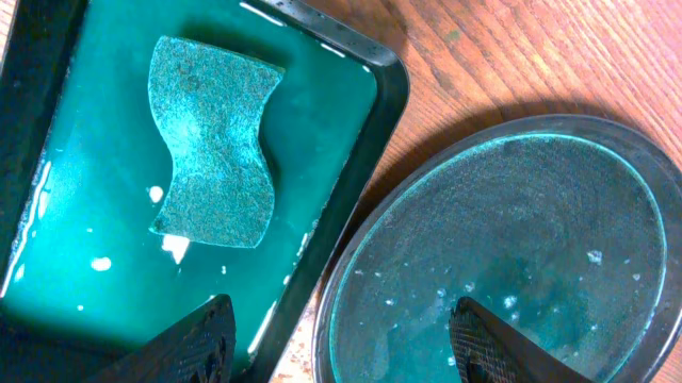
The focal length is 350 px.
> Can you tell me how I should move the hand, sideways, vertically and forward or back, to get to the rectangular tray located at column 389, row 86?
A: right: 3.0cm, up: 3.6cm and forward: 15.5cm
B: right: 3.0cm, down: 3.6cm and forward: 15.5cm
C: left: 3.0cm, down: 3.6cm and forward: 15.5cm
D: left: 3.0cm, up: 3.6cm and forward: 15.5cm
A
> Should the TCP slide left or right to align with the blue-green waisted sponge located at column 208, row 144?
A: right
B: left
B
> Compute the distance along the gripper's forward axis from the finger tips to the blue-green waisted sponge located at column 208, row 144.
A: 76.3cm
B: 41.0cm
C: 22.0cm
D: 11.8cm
D
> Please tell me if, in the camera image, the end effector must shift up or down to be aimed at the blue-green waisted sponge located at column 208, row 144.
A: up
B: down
A
